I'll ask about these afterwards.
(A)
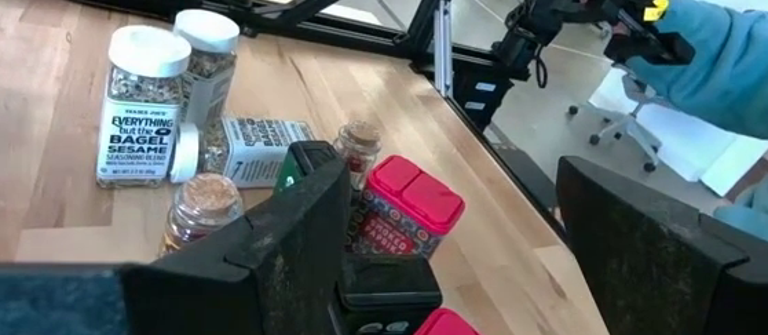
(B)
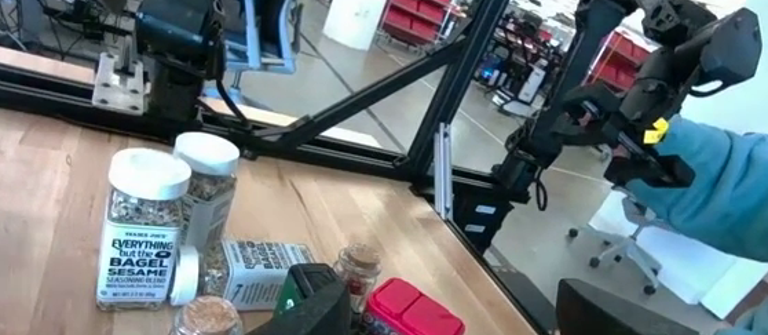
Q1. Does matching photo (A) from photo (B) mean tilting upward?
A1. no

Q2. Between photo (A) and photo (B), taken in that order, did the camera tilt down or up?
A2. up

